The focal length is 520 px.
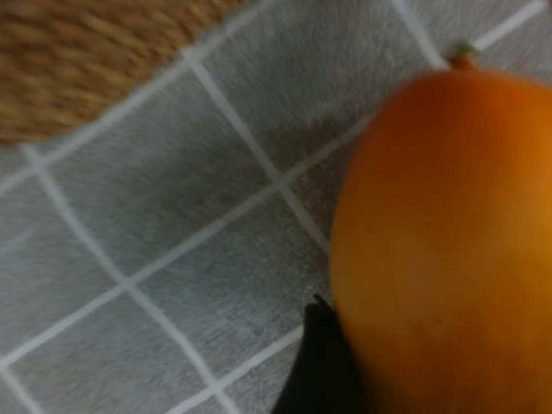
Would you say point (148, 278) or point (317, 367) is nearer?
point (317, 367)

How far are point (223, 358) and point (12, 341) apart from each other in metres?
0.061

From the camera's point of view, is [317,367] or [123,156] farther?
[123,156]

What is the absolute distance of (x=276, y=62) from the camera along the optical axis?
12.9 cm

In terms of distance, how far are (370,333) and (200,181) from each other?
2.53 inches

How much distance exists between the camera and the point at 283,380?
140mm

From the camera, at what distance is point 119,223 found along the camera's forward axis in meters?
0.138

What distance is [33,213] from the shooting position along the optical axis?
13.9 cm

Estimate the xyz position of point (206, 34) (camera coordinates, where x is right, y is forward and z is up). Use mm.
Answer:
(-17, 130, 43)

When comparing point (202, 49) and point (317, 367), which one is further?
point (202, 49)

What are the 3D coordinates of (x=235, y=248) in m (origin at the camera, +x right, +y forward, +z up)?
(-0.011, 0.136, -0.011)

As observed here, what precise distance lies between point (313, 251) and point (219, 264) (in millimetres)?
25

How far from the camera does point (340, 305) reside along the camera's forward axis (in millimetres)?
97

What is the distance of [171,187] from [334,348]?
0.065m

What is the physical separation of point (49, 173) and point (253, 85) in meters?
0.059

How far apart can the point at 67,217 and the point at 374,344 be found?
0.091 metres

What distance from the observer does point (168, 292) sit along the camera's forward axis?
0.456 ft

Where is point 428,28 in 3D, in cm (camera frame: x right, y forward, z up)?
(3.6, 12.5, 4.2)

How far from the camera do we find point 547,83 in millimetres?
124

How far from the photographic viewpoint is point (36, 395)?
14.7cm

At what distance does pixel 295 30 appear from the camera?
0.128 m
